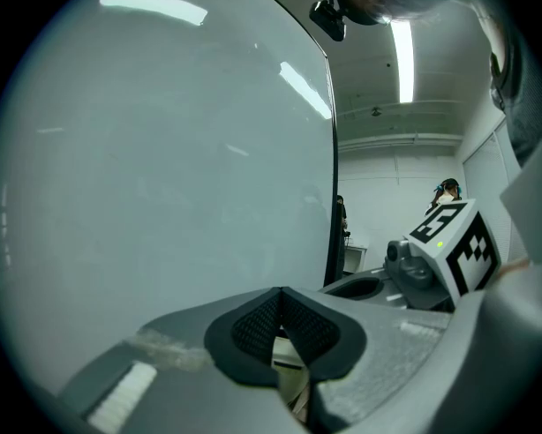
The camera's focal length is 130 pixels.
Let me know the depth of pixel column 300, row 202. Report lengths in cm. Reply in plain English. From the lens, pixel column 300, row 202 is about 21.9 centimetres away.
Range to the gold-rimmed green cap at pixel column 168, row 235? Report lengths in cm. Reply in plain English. There isn't a gold-rimmed green cap in this view.
